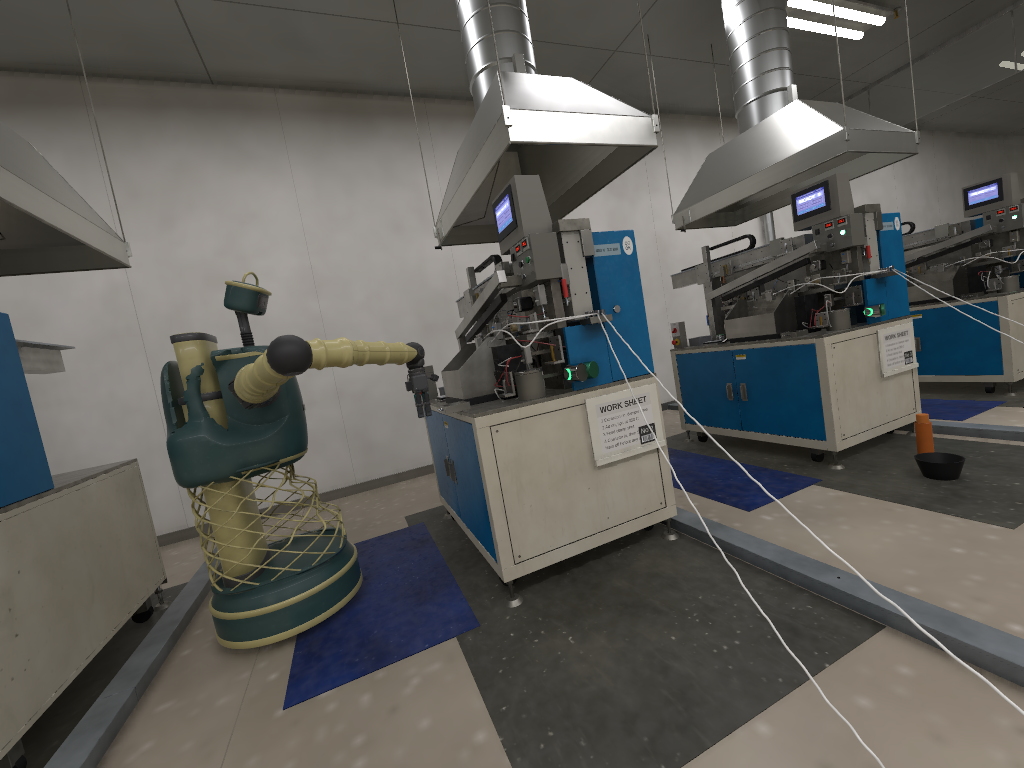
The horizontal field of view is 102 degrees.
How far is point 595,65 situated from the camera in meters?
3.543

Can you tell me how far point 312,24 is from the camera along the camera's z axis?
104.64 inches

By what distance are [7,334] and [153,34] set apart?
7.738 ft

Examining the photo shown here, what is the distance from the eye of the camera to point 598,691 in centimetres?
109.6

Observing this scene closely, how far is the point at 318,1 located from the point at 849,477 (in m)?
4.027

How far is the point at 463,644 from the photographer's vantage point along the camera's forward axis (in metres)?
1.368

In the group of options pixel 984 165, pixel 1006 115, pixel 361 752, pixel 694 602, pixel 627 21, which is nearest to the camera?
pixel 361 752

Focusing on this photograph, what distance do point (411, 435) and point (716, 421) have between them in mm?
2392

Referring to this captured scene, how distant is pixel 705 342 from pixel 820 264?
0.779 metres

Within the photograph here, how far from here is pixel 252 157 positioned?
3106 millimetres

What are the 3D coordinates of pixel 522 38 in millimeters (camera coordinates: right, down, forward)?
(51, -1692, 2032)

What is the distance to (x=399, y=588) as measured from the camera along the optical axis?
178.9 centimetres

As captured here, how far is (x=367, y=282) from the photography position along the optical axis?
11.203 feet

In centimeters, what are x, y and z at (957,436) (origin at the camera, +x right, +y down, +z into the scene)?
(257.5, 30.3, 239.8)

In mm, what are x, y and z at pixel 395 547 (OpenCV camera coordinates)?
(-621, 872, 2213)

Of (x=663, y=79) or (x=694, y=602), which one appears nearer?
(x=694, y=602)

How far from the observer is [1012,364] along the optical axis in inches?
115.41

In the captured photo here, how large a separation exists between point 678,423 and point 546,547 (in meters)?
2.703

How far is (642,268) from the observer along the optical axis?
175.13 inches

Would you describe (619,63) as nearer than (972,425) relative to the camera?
No

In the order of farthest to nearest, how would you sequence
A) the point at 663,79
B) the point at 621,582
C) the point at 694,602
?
1. the point at 663,79
2. the point at 621,582
3. the point at 694,602

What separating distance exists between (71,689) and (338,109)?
12.388 ft

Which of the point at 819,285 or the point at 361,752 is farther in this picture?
the point at 819,285
